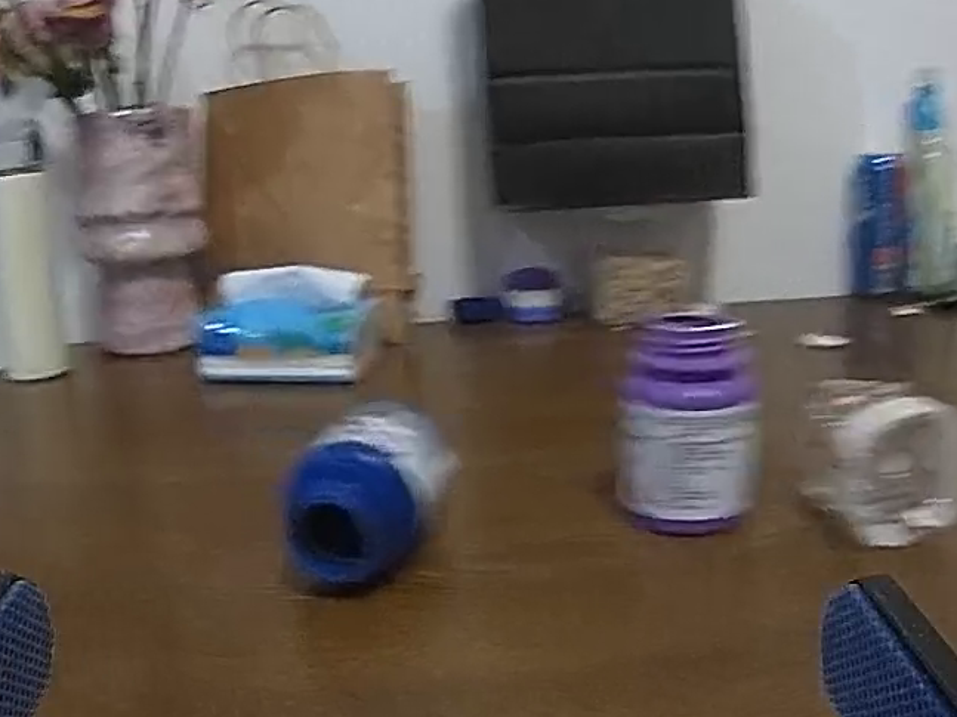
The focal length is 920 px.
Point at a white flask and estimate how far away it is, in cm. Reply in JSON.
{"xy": [27, 252], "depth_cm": 75.5}
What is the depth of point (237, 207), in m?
0.89
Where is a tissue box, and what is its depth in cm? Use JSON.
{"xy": [287, 327], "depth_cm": 71.8}
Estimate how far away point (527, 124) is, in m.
0.82
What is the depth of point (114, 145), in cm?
80.4
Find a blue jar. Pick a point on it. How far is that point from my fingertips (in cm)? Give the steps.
Where the fingertips would meet: at (429, 548), depth ≈ 13.1 cm
Blue jar: at (367, 495), depth ≈ 36.6 cm
Ahead = object depth - fingertip depth = 36.6 - 13.1 = 23.5 cm
Right of the fingertips ≈ -2.6 cm
Down from the fingertips ≈ 4.0 cm
Total distance = √(ahead² + right² + down²) = √(23.5² + (-2.6)² + 4.0²) = 24.0 cm
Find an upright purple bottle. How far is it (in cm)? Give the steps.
Pixel: (687, 420)
Edges: (619, 422), (758, 422)
Size in pixels = 758 - 619 = 139 px
Physical size ≈ 6.6 cm
Depth = focal length × physical size / size in pixels = 920 × 6.6 / 139 = 43.7 cm
